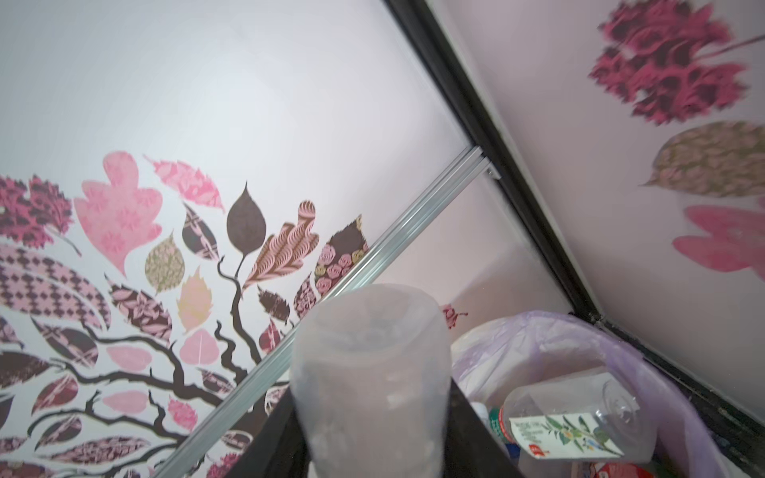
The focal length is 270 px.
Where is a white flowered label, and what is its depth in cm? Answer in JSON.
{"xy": [569, 435], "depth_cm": 27.2}
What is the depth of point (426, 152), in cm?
40.0
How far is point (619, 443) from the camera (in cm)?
23.9
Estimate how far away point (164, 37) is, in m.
0.28
